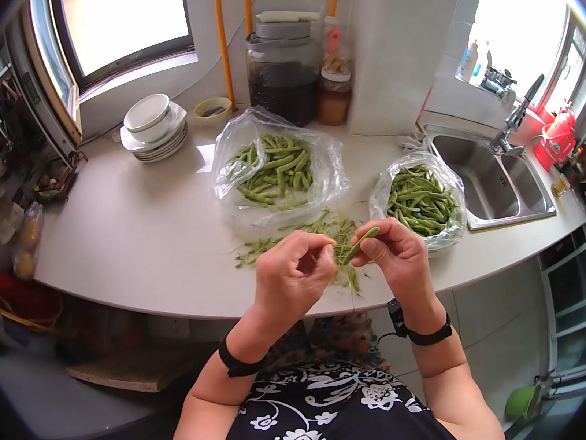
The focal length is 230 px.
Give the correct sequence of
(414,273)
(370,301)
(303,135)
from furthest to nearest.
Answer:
1. (303,135)
2. (370,301)
3. (414,273)

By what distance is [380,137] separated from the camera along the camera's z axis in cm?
55.1

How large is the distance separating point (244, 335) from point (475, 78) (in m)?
1.038

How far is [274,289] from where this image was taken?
214mm

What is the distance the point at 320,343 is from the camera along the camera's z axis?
21.72 inches

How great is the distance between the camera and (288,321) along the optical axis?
0.224 m

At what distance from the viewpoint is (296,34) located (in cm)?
34.5

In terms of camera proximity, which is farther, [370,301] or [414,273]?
[370,301]

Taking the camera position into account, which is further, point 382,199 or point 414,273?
point 382,199

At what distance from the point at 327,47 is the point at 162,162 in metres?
0.521

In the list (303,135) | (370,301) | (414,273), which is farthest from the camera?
(303,135)

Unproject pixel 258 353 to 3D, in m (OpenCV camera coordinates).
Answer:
(-0.042, 0.160, 0.233)

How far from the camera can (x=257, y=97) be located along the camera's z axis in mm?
464

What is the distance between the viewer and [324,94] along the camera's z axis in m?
0.489

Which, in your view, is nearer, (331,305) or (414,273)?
(414,273)

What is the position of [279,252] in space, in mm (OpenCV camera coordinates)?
(-13, 32, 221)

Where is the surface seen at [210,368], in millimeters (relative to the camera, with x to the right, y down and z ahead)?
(-111, 199, 240)

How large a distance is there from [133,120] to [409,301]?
66.7 centimetres

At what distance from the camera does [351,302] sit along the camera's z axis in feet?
1.167

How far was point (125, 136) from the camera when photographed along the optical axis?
0.444 meters

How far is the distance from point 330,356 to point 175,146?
0.637 metres

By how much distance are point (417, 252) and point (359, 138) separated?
41.1cm

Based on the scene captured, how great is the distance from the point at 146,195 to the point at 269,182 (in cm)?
34.6
